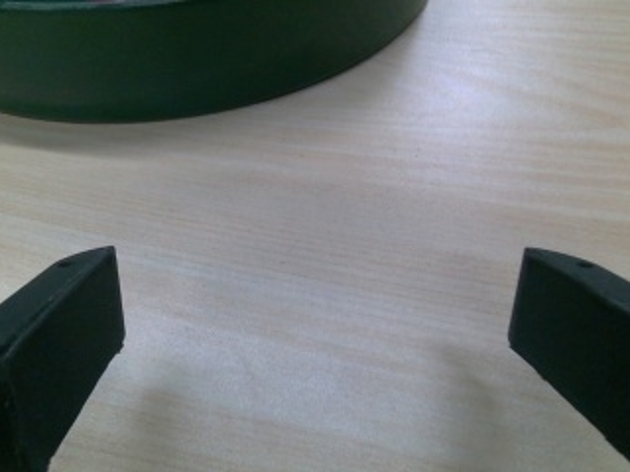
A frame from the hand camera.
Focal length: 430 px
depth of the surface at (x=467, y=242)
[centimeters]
13.5 cm
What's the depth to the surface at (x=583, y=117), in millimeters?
171 mm
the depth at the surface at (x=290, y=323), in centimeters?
11.6 cm
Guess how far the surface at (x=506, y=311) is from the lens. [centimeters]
12.2 cm
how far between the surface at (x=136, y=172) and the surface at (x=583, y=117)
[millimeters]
168 mm
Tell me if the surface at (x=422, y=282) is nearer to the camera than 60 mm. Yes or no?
no
